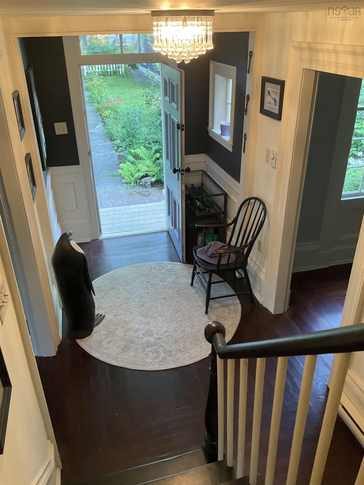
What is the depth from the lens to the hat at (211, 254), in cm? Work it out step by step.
Edge pixels: (196, 255), (235, 254)
Actual size across the line of sight: about 33.3 cm
Size in pixels = sqrt((235 - 196)^2 + (255 - 254)^2) = 39 px
Focal length: about 410 px
Depth = focal length * actual size / size in pixels = 410 * 33.3 / 39 = 350.1 cm
